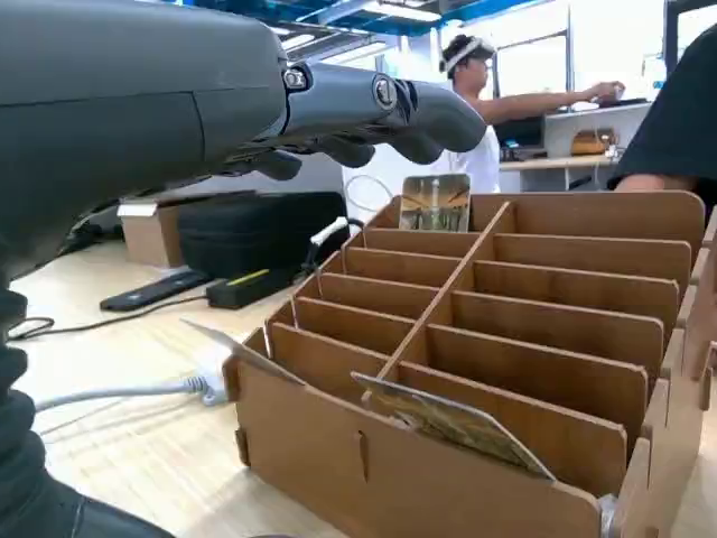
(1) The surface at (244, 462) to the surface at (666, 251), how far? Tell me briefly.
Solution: About 0.231 meters.
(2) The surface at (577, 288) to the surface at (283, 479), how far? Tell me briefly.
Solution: About 0.166 meters.
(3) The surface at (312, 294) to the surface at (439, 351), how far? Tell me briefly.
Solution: About 0.099 meters.
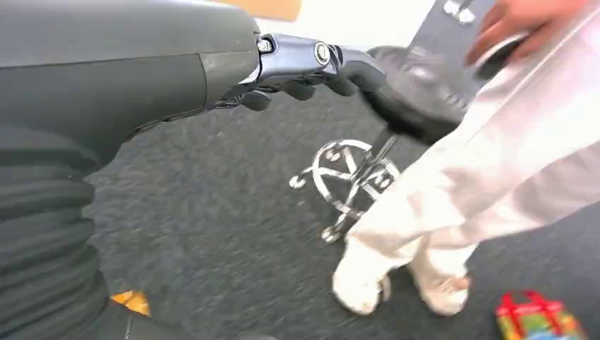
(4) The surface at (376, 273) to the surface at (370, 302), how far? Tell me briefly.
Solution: About 0.085 meters.
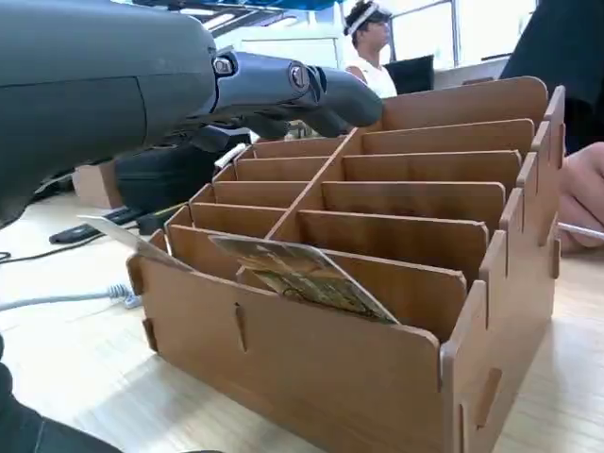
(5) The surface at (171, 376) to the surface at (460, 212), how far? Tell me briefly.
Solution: About 0.174 meters.
